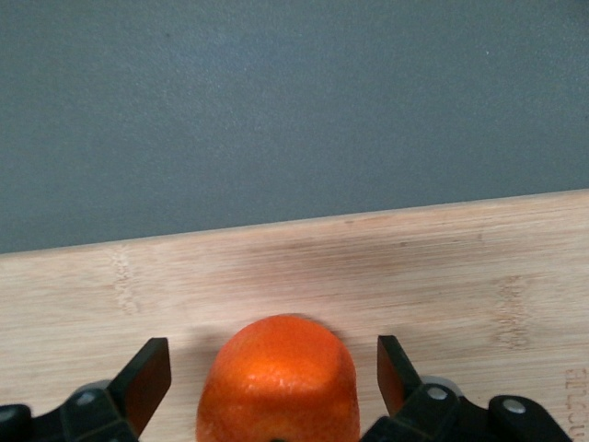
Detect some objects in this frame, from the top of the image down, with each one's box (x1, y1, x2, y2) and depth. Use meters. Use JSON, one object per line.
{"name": "wooden cutting board", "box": [0, 191, 589, 442], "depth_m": 0.168}
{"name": "orange fruit", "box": [196, 315, 360, 442], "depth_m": 0.128}

